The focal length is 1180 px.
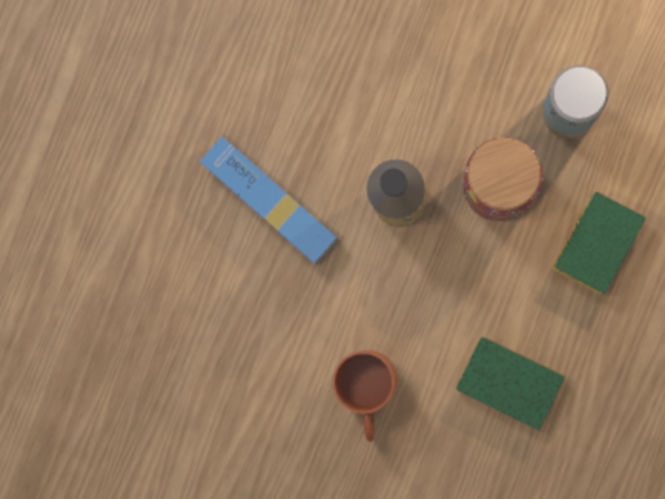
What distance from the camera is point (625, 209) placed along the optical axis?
140.8cm

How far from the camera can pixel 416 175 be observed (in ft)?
4.37

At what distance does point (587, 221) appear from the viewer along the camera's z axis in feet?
4.63

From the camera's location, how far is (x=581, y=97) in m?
1.34

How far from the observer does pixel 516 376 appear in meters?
1.42

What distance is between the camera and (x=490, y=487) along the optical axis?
1438 mm

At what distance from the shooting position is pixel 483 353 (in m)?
1.42

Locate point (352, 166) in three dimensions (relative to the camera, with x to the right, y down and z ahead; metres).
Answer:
(0.025, -0.104, 1.482)

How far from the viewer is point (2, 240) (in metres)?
1.52

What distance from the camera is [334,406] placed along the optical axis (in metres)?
1.46
